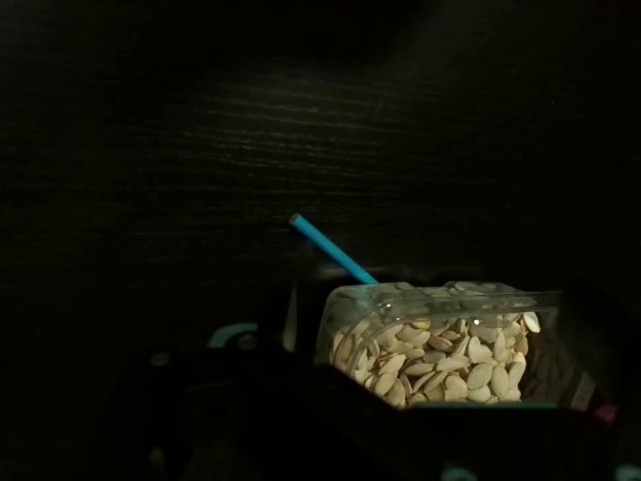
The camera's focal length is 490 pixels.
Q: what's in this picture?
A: A clear plastic container of pale seeds and a thin blue stick on a dark wood-grain surface, with dark gripper parts along the bottom.
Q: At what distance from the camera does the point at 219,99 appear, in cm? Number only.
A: 24.1
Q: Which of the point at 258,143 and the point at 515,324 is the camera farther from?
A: point at 515,324
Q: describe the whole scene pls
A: It's a very dim view of a black surface with faint wood grain. A clear plastic container holding pale, flat seeds sits at the lower right, with a blue stick poking out from behind it. Dark gripper parts with some teal bits show along the bottom edge.
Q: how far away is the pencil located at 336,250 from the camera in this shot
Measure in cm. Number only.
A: 28.4
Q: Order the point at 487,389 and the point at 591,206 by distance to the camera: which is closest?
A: point at 487,389
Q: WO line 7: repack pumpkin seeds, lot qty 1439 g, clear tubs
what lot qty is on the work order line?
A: The lot quantity is 1439 g.
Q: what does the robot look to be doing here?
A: The gripper is up close to a clear container of seeds, but the exact task isn't clear.
